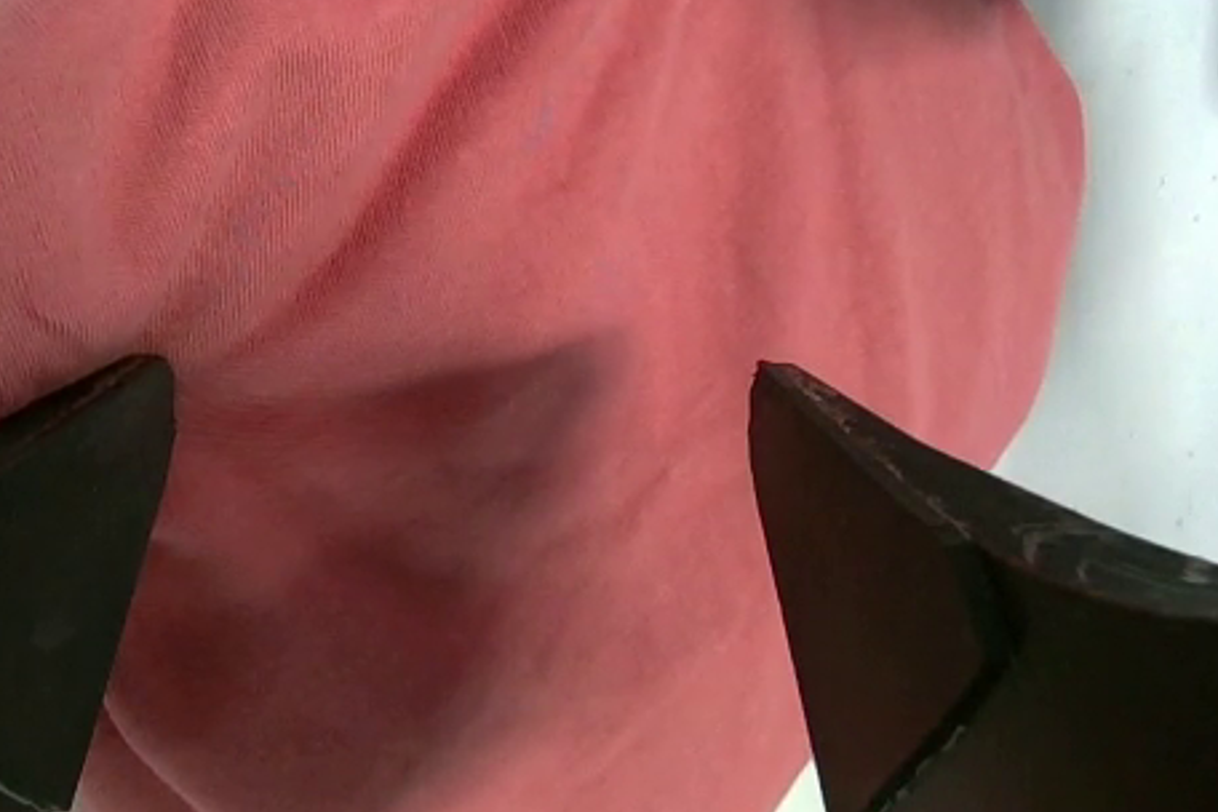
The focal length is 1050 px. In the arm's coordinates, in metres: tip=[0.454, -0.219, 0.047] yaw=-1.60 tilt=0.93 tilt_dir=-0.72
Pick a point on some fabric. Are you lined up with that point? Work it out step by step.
Fabric: pixel (538, 89)
Going straight down, the gripper lands at: (406, 366)
Error right in the image ≈ 0.024 m
Error up in the image ≈ 0.040 m
Image right, in the arm's axes = (cos(yaw), sin(yaw)) = (cos(-1.60), sin(-1.60)) = (-0.029, -1.000)
Image up, in the arm's axes = (-sin(yaw), cos(yaw)) = (1.000, -0.029)
Move = error right · image right + error up · image up = 0.024 · (-0.029, -1.000) + 0.040 · (1.000, -0.029) = (0.039, -0.025) m
New position = tip + move = (0.454, -0.219) + (0.039, -0.025) = (0.493, -0.244) m
Length of the move = √(0.039² + (-0.025)²) = 0.046 m
Lined up (within 0.02 m)? 0.046 ≥ 0.02, so no
